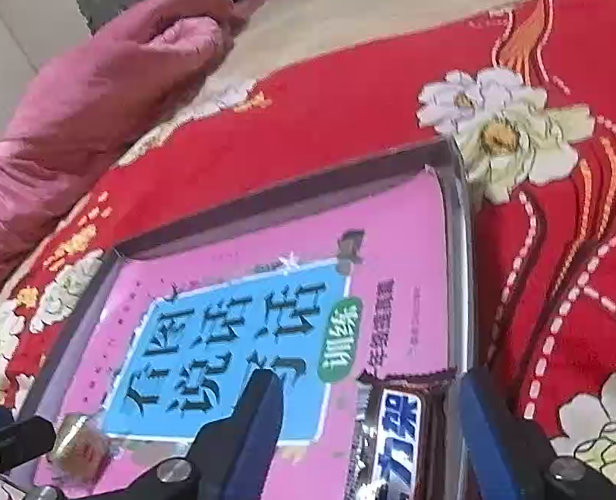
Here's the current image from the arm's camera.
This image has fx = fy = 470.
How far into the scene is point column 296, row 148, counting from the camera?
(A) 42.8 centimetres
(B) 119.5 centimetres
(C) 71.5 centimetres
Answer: A
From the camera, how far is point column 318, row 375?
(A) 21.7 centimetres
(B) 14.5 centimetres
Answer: A
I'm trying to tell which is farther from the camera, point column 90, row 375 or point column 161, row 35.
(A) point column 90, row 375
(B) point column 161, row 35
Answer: B
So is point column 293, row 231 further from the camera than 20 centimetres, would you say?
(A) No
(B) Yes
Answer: B
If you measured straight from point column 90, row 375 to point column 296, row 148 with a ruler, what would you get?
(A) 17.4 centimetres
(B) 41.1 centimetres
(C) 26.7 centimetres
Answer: C
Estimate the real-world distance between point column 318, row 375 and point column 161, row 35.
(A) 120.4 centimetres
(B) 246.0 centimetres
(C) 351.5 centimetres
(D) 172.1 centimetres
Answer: A
